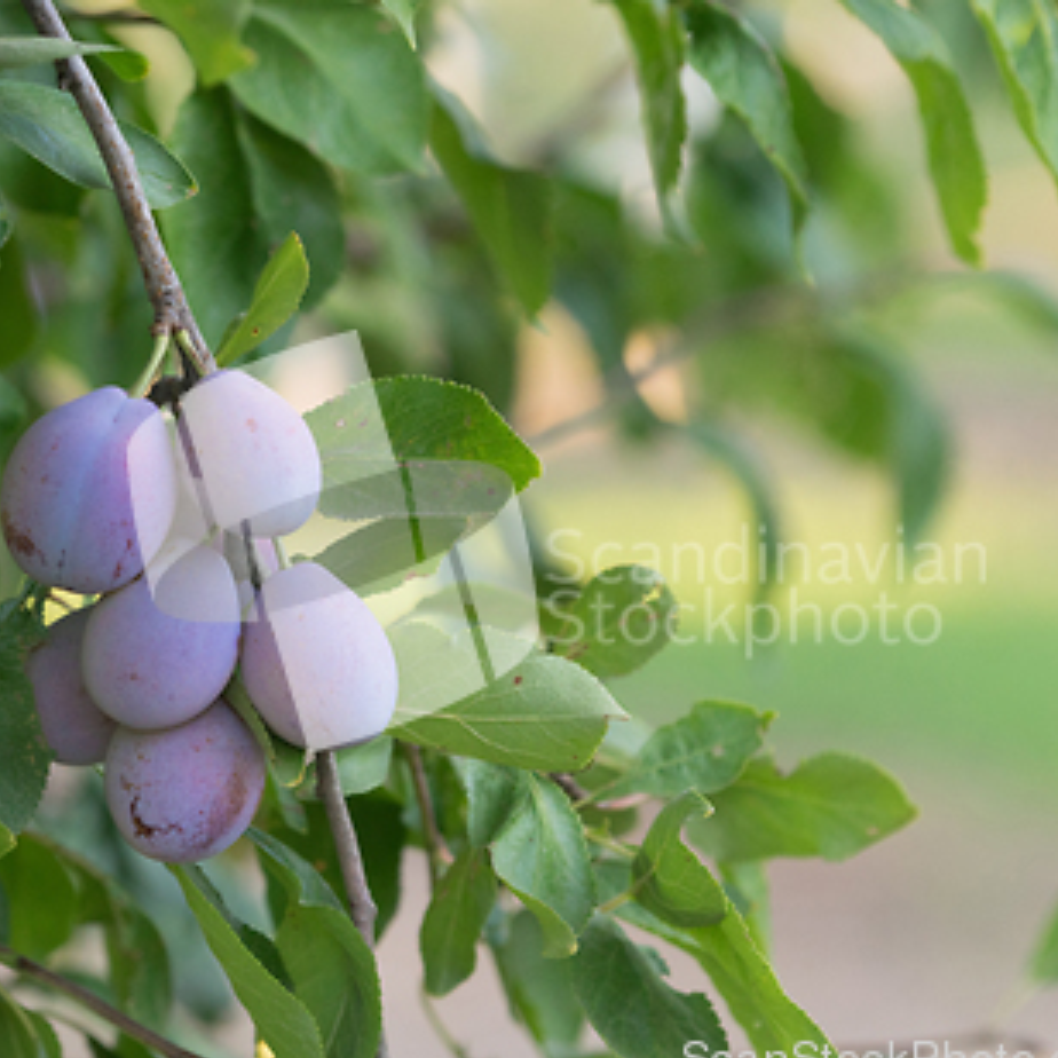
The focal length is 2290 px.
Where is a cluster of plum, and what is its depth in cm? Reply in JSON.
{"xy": [187, 606], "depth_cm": 46.4}
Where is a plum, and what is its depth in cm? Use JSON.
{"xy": [91, 492], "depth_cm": 45.3}
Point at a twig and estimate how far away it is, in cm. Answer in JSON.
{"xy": [352, 870], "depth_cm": 51.3}
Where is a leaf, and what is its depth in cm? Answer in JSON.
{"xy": [66, 139], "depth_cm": 48.3}
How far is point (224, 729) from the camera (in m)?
0.48
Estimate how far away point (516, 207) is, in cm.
71.0
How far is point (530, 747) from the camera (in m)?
0.51
